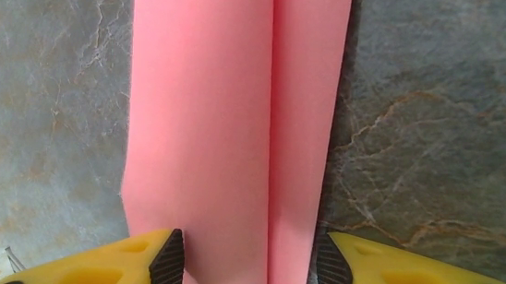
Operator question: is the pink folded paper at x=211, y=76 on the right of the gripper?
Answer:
no
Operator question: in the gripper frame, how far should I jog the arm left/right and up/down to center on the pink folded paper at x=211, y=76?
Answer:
left by 1.0 centimeters, up by 4.1 centimeters
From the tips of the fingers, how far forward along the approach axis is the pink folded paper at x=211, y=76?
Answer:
1.4 centimeters
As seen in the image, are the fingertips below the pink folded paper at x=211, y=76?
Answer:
yes
